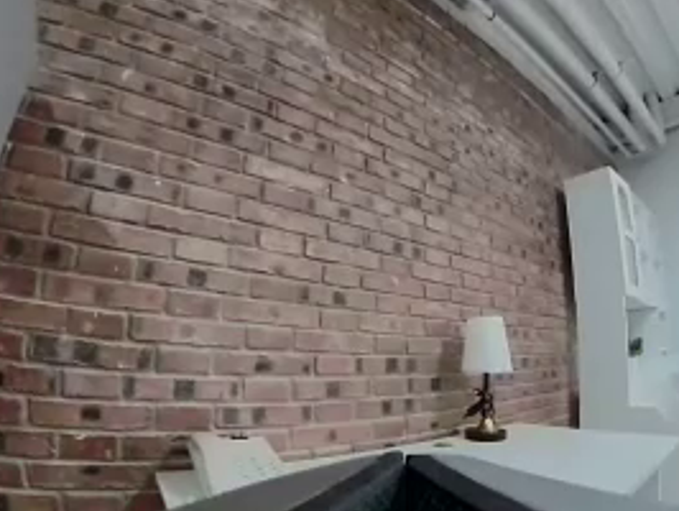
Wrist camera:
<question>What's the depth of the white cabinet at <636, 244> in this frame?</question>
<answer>186.0cm from the camera.</answer>
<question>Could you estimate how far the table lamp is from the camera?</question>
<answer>Roughly 112.8cm from the viewpoint.</answer>
